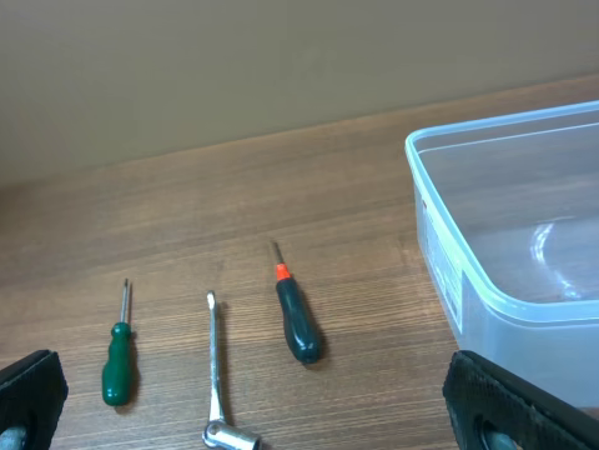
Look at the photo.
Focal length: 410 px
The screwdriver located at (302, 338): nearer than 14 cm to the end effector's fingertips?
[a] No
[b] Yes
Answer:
[a] No
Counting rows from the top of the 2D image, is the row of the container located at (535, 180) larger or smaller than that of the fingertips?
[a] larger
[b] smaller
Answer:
[b] smaller
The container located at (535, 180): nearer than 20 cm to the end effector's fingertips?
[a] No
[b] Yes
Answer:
[a] No
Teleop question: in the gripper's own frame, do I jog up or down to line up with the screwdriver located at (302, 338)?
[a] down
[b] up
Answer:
[a] down
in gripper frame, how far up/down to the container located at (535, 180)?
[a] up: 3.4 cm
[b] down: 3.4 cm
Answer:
[b] down: 3.4 cm
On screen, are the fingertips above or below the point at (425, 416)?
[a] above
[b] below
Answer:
[a] above
